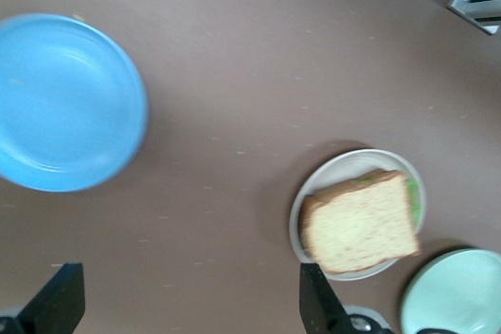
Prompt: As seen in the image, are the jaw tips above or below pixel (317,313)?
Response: above

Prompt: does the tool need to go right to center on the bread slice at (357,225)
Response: yes

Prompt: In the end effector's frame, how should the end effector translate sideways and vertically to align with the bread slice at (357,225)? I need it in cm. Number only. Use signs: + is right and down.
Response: 20.4, 9.5

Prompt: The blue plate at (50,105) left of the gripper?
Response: yes

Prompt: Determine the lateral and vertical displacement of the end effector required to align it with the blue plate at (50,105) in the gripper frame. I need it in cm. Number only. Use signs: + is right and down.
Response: -18.1, -7.1

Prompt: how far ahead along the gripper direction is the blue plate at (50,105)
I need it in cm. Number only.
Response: 26.0

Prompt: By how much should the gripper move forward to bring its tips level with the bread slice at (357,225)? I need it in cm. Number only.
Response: 33.2

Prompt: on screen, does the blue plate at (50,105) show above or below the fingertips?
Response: above

